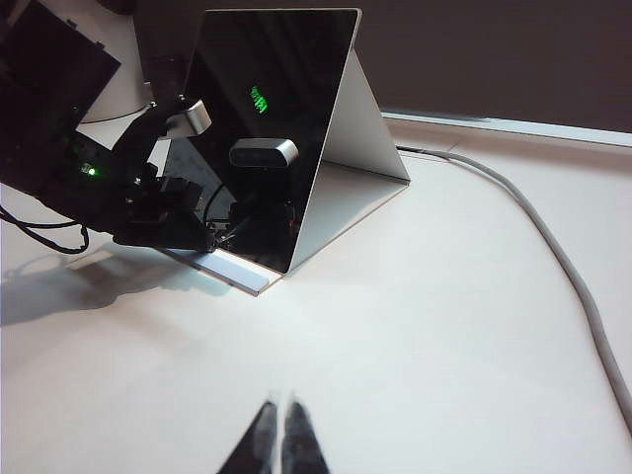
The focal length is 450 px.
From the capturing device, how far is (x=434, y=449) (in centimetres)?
24.5

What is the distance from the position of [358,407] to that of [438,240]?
20.7 cm

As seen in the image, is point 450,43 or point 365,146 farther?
point 450,43

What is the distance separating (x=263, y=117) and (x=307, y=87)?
0.165 feet

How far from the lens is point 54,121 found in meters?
0.292

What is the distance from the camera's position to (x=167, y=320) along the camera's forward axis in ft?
1.151

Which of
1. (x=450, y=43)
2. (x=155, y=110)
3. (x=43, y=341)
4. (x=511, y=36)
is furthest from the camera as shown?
(x=450, y=43)

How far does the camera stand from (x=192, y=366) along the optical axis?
307mm

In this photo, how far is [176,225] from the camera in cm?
38.0

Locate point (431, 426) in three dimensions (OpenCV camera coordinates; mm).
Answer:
(62, 109, 257)

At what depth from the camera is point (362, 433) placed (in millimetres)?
256

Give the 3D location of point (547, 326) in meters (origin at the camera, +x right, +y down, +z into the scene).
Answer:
(0.161, 0.065, 0.322)

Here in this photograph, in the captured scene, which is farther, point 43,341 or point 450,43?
point 450,43

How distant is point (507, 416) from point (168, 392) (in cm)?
20.7

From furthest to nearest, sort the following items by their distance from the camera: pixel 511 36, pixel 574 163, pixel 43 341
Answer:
pixel 511 36, pixel 574 163, pixel 43 341

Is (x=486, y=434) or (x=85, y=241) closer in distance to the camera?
(x=486, y=434)

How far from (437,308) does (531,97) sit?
436 millimetres

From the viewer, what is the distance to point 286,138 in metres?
0.392

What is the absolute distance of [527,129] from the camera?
0.668 m

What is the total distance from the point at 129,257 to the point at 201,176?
105 millimetres

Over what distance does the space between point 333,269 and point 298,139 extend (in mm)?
117

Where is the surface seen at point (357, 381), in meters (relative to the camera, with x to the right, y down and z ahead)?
(0.023, 0.093, 0.288)

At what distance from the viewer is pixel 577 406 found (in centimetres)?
26.3
